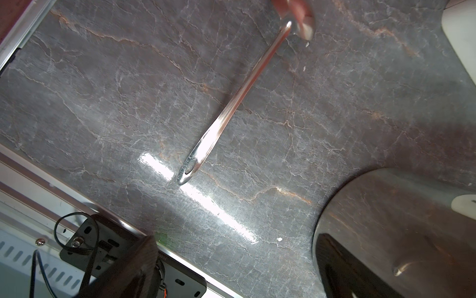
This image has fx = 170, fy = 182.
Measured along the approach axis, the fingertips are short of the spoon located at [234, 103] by 0.164 m.
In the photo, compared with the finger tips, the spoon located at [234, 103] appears higher.
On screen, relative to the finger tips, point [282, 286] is lower.
